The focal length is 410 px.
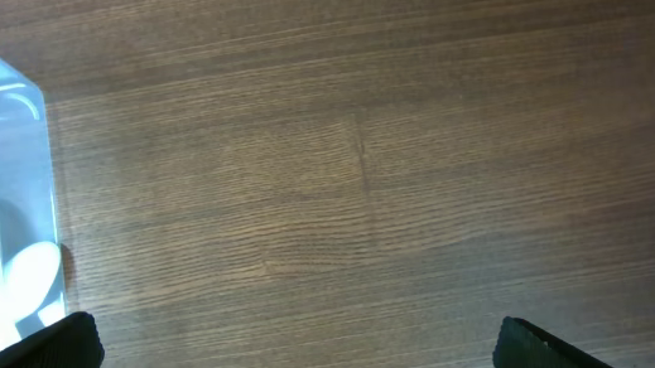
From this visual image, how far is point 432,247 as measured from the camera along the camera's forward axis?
10.92 inches

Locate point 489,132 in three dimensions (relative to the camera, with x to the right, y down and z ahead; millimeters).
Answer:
(112, -36, 295)

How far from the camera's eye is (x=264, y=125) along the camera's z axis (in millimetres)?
283

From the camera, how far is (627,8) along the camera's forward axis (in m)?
0.322

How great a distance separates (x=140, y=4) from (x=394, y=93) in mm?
198

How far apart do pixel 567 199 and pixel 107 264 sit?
1.024 ft

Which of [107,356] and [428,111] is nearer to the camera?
[107,356]

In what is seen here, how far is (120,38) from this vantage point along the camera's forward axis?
286 millimetres

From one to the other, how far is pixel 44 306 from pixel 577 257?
13.62 inches

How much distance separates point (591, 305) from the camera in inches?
10.99

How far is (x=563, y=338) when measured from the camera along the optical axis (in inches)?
10.79

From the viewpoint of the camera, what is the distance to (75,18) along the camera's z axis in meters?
0.286

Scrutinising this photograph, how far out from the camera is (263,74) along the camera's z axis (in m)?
0.290

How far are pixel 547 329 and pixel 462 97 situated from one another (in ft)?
0.540

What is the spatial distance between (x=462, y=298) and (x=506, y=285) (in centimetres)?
3.1

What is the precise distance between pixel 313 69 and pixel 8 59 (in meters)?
0.221

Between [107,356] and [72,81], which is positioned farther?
[72,81]

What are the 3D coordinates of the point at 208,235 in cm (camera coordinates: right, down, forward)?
(-7.9, 3.4, 26.6)

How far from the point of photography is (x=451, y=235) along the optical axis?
28.0 cm

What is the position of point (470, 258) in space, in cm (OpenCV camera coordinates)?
(9.4, 5.0, 27.8)
